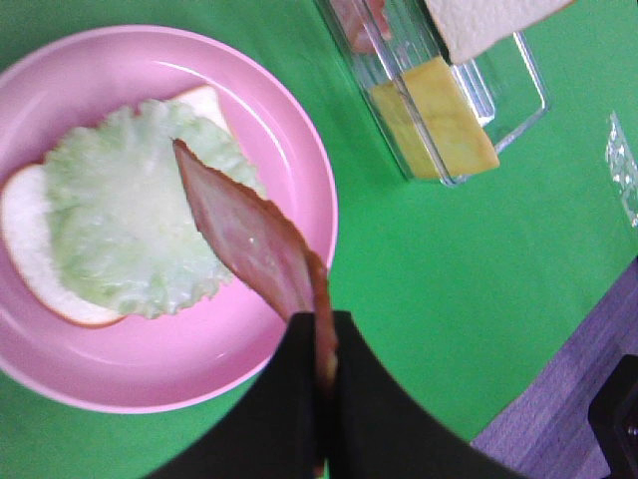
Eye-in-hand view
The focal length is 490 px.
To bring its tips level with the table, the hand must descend 20 centimeters.
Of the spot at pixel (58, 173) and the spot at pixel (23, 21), the spot at pixel (58, 173) is higher.
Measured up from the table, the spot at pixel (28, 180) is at 2 centimeters.
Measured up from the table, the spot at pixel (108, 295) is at 3 centimeters.
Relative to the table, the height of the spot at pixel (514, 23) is 6 centimeters.
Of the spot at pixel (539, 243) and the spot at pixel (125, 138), the spot at pixel (125, 138) is higher.
